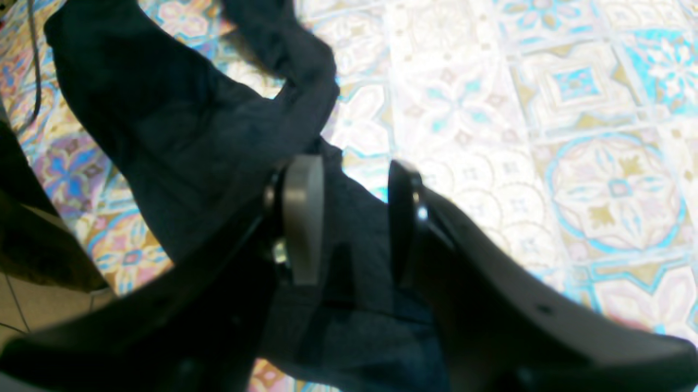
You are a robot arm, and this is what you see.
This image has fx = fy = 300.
[request] For my depth test, please say which of the spot at (613, 184) and the spot at (106, 35) is the farther object.
[reply] spot at (106, 35)
[request] How distant is the table at (545, 135) from the spot at (106, 35) (inches)? Just the number.
[reply] 16.4
[request] Give an estimate of the distance between the spot at (425, 157) and the spot at (527, 73). In inches, please. Just the number.
[reply] 4.3
[request] Estimate the distance that separates the spot at (253, 98) and the spot at (428, 256). In inches, please. Just the number.
[reply] 8.7
[request] Work out whether the spot at (527, 73) or the spot at (428, 256) is the more distant one.
[reply] spot at (527, 73)
[request] The spot at (324, 305) or the table at (545, 135): which one is nearer the camera?
[reply] spot at (324, 305)
